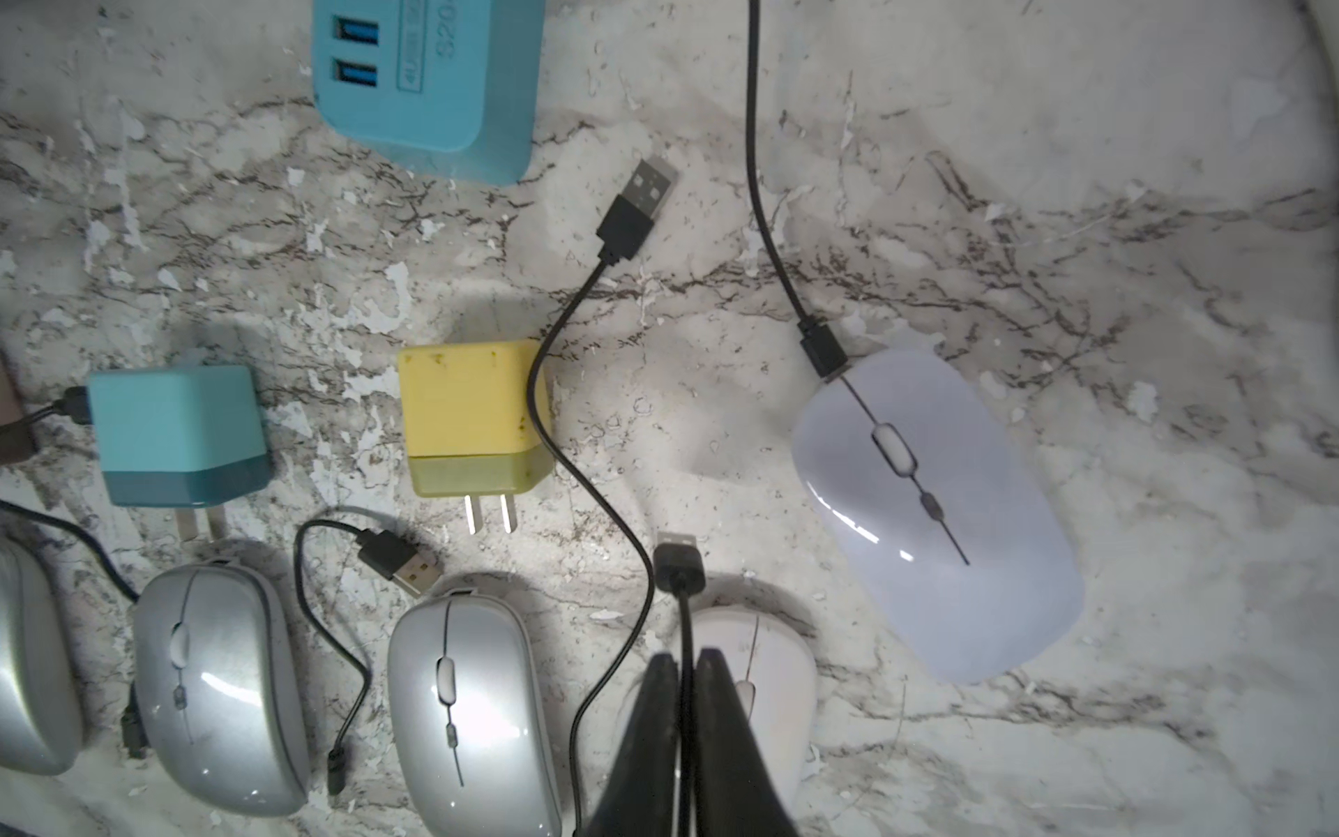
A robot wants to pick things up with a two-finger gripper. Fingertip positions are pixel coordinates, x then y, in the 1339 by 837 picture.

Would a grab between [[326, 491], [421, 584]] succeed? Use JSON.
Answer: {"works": false, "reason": "finger_hits_object"}

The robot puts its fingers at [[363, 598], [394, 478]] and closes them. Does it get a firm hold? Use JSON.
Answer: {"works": true}

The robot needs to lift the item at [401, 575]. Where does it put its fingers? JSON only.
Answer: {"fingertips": [[366, 573], [382, 499]]}

